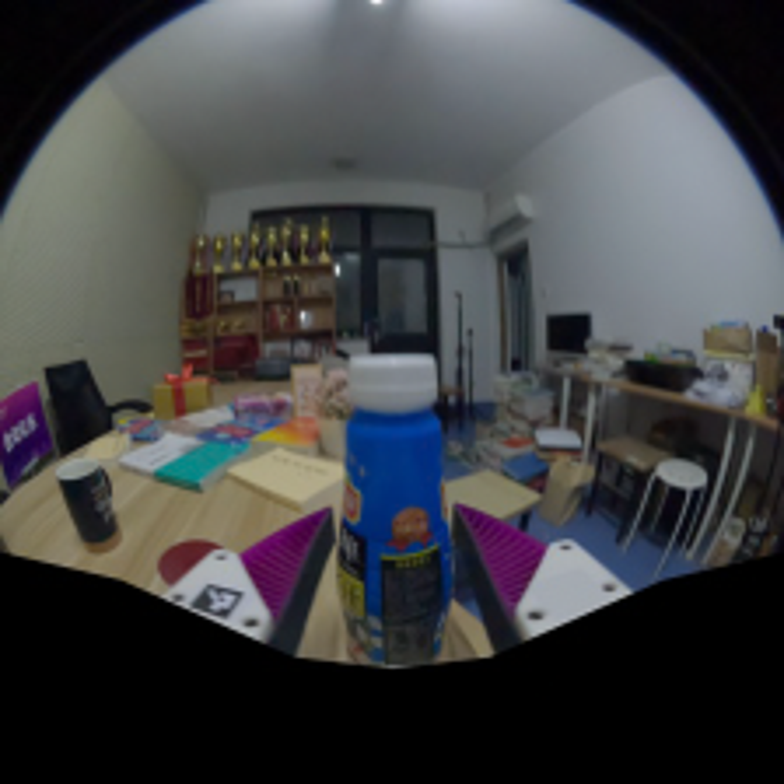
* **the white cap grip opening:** 20 mm
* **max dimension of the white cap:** 31 mm
